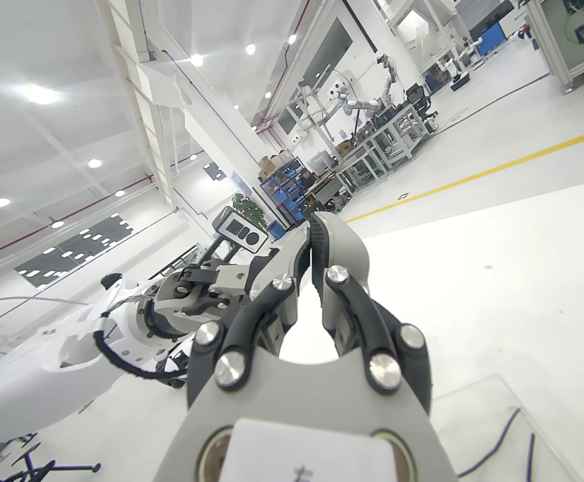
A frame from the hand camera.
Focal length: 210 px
Question: What depth does the camera see the spot at pixel <100, 75> at? A rough figure will do. Don't use digits.
Answer: two hundred ninety-nine centimetres

Question: Does the spot at pixel <141, 120> lie farther from the camera than the bag located at <497, 443>? (yes/no)
Answer: yes

Question: If you stretched a string from the spot at pixel <145, 244> straight to the bag located at <497, 443>, how long would it be? A rough figure will do. Don't use digits.
Answer: six hundred ninety centimetres

Question: Checking: how far is the spot at pixel <326, 180> from my camera right now? A rough figure will do. Don't use digits.
Answer: four hundred fifteen centimetres

Question: What's the camera depth reading for the spot at pixel <100, 269>? A rough figure will do. Don't use digits.
Answer: four hundred eighty-seven centimetres

